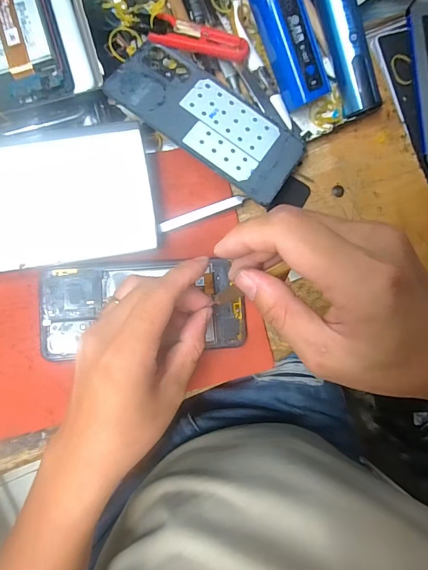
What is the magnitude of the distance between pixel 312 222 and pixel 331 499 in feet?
0.74

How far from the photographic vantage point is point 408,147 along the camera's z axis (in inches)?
13.53

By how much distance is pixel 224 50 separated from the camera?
30.6 centimetres

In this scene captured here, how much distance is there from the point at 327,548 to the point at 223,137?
1.004 feet

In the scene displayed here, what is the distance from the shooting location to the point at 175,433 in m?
0.44

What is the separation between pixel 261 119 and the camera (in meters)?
0.31

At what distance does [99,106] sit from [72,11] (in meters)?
0.07

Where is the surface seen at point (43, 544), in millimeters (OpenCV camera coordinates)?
(-107, 162, 232)

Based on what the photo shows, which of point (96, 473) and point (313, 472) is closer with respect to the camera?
point (96, 473)

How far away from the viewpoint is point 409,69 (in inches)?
14.39

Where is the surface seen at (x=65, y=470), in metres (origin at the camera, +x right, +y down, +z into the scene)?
(-0.093, 0.117, 0.234)

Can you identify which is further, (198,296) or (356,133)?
(356,133)

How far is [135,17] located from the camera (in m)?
0.32

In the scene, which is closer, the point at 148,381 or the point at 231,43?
the point at 148,381

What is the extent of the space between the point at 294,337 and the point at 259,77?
0.24m

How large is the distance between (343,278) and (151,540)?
0.913 feet

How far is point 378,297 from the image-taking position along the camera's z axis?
0.509ft

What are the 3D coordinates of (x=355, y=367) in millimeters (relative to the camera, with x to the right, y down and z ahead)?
(69, 40, 180)

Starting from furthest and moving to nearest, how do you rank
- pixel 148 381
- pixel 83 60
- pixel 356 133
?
pixel 356 133 > pixel 83 60 > pixel 148 381

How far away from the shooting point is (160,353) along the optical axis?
262mm

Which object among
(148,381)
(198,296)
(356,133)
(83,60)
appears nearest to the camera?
(148,381)

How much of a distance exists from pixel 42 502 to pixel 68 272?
162mm

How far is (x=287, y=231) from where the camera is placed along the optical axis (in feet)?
0.53
